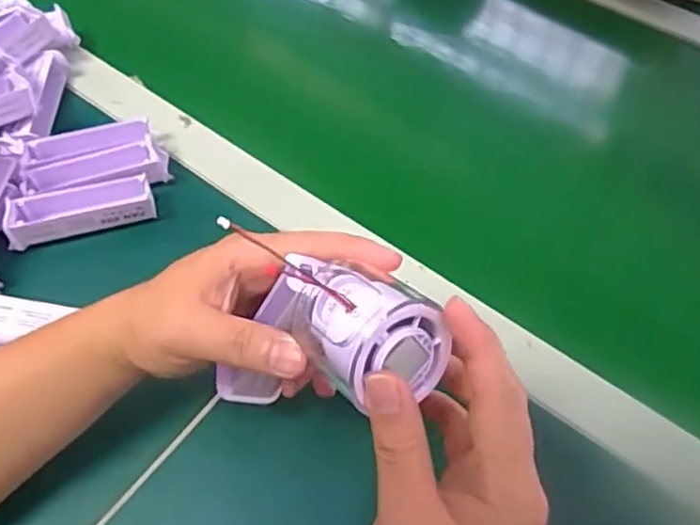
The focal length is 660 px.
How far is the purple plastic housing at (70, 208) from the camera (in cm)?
49.4
